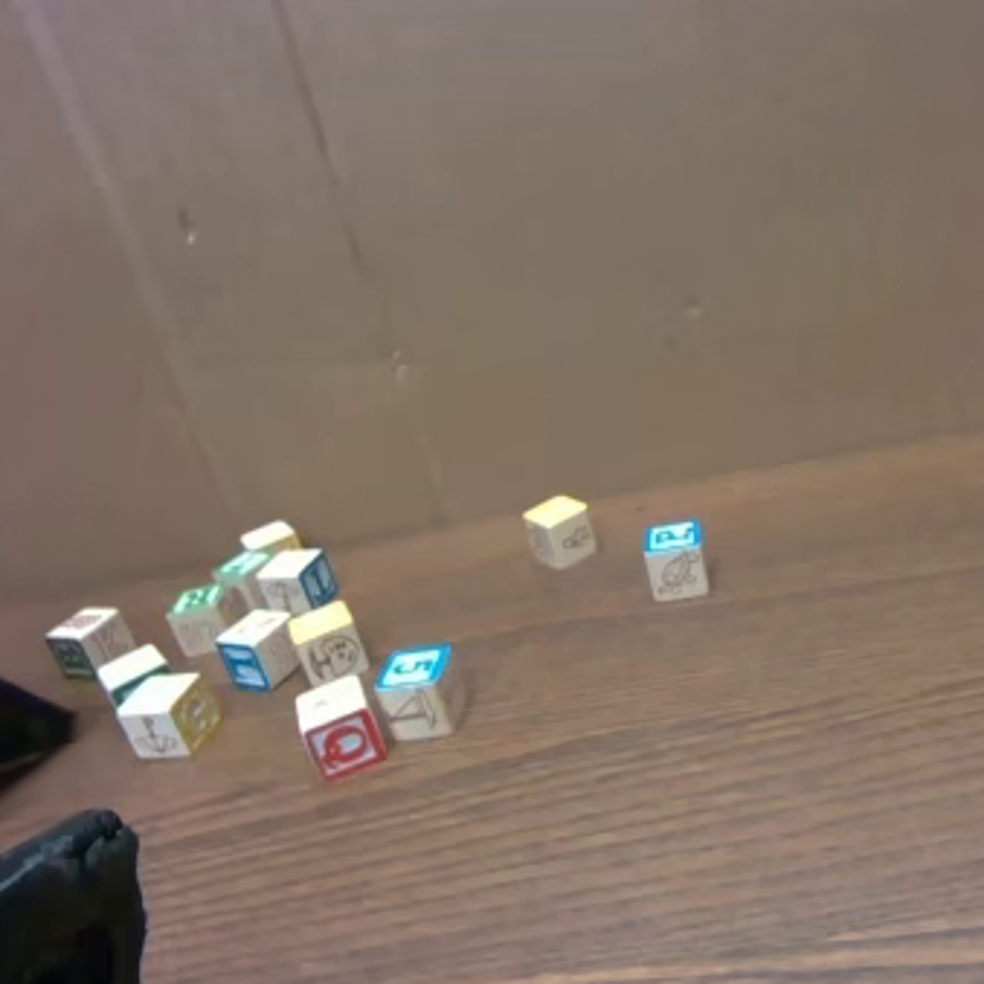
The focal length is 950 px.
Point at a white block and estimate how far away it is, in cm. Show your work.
Pixel: (677, 538)
Opposite edges: (671, 525), (679, 597)
Apparent size = √((679 - 671)² + (597 - 525)²) = 72 px
Actual size ≈ 3.8 cm
Distance = focal length · actual size / apparent size = 950 · 3.8 / 72 = 50.1 cm
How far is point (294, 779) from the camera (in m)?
0.426
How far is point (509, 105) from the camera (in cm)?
53.0
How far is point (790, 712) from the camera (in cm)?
39.4
